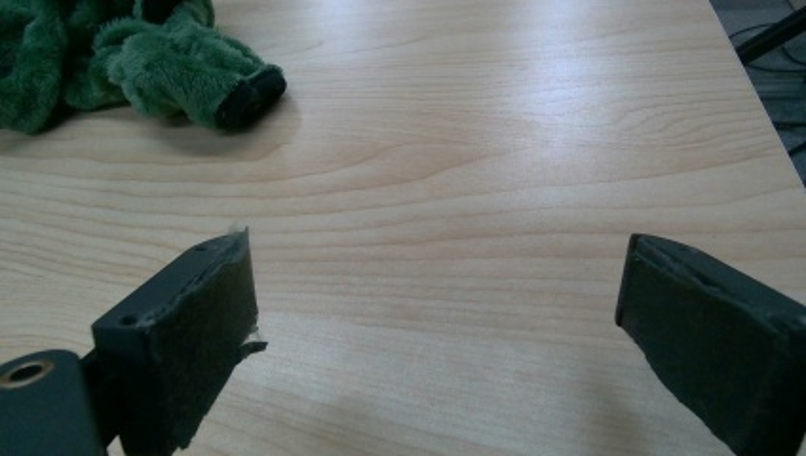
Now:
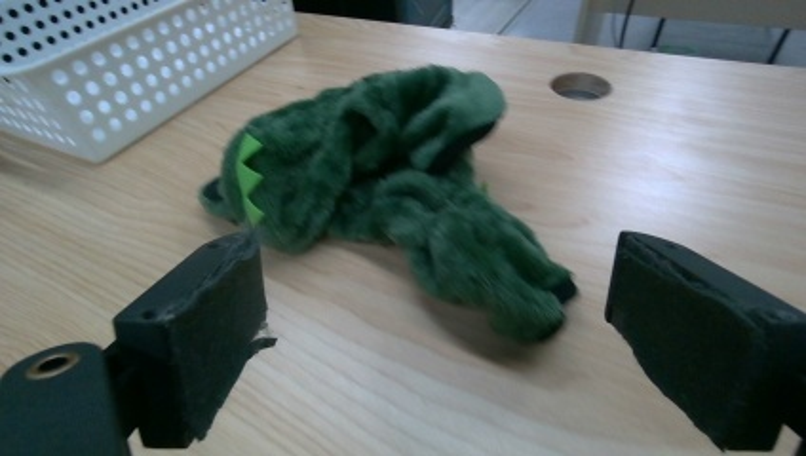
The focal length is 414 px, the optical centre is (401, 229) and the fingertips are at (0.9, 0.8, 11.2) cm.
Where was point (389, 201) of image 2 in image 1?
[106, 50]
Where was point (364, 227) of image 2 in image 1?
[92, 83]
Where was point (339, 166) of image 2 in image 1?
[50, 27]
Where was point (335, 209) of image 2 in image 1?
[62, 74]
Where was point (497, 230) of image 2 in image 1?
[197, 42]
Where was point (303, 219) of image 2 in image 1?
[23, 86]
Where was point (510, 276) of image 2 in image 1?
[203, 71]
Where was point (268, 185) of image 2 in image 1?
out of view
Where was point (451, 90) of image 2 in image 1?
out of view
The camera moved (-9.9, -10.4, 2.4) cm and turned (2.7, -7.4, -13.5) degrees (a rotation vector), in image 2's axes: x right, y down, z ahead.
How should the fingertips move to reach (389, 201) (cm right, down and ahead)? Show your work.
Match in image 1: (106, 50)
Lens distortion: small
With the camera's turn undone = (106, 50) rotated by (-2.7, 7.4, 13.5) degrees = (227, 32)
Disparity in y = 32 - 201 = -169 px
Pixels from centre = 32 - 229 = -197 px
Depth = (focal length * move down - pixels from centre * move ahead) / disparity = (414 * (-10.4) - (-197) * 2.4) / (-169) = (-4305.6 - (-472.8)) / (-169) = -3832.8 / (-169) = 22.7 cm
Right of the camera = (x - centre x) * depth / focal length = (389 - 401) * 22.7 / 414 = -0.7 cm
Down from the camera = (y - centre y) * depth / focal length = (201 - 229) * 22.7 / 414 = -1.5 cm
Offset = (right, down, depth) - fingertips = (-0.7, -1.5, 22.7) - (0.9, 0.8, 11.2) = (-1.6, -2.3, 11.5) cm
Between the fingers? no
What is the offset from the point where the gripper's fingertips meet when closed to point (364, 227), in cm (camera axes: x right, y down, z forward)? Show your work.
Match in image 1: (92, 83)
Lens distortion: small
With the camera's turn undone = (92, 83) rotated by (-2.7, 7.4, 13.5) degrees = (208, 59)
Disparity in y = 59 - 227 = -168 px
Pixels from centre = 59 - 229 = -170 px
Depth = (focal length * move down - pixels from centre * move ahead) / disparity = (414 * (-10.4) - (-170) * 2.4) / (-168) = (-4305.6 - (-408)) / (-168) = -3897.6 / (-168) = 23.2 cm
Right of the camera = (x - centre x) * depth / focal length = (364 - 401) * 23.2 / 414 = -2.1 cm
Down from the camera = (y - centre y) * depth / focal length = (227 - 229) * 23.2 / 414 = -0.1 cm
Offset = (right, down, depth) - fingertips = (-2.1, -0.1, 23.2) - (0.9, 0.8, 11.2) = (-3.0, -0.9, 12.0) cm
Between the fingers? no
